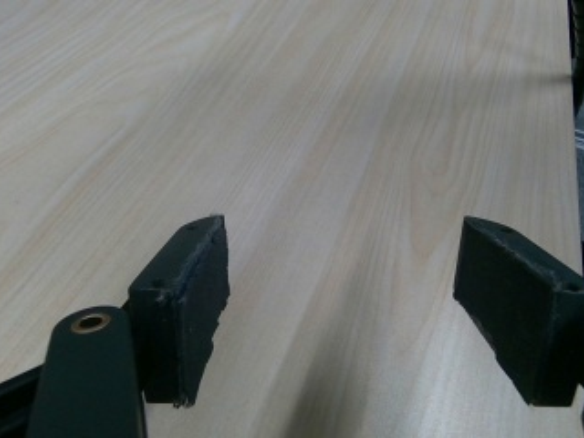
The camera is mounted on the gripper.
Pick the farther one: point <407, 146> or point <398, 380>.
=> Point <407, 146>
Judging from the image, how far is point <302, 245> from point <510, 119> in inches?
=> 6.0 inches
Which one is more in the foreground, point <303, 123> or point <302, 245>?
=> Point <302, 245>
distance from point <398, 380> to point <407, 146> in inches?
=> 4.7 inches
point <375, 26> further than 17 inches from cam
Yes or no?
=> No
